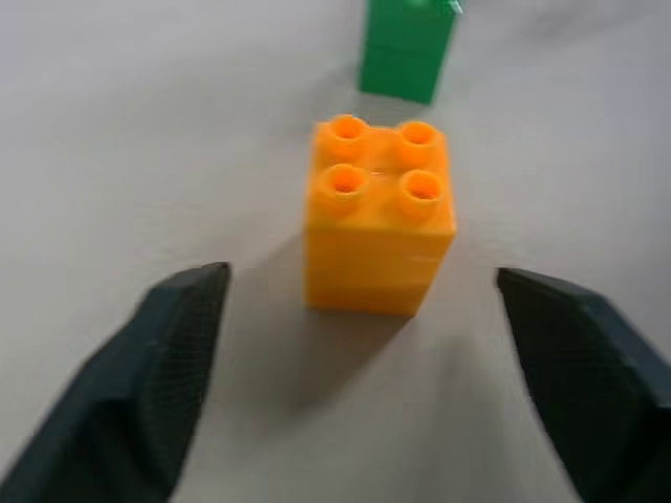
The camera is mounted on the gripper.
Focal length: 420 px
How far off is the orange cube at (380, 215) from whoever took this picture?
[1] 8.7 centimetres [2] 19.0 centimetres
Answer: 1
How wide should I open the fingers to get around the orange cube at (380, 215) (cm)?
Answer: 3.1 centimetres
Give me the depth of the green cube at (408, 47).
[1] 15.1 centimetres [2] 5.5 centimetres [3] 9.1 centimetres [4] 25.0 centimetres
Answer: 1
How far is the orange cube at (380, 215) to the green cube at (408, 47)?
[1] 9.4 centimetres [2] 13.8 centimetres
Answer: 1
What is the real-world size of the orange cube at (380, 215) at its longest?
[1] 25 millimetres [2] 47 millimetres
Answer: 2
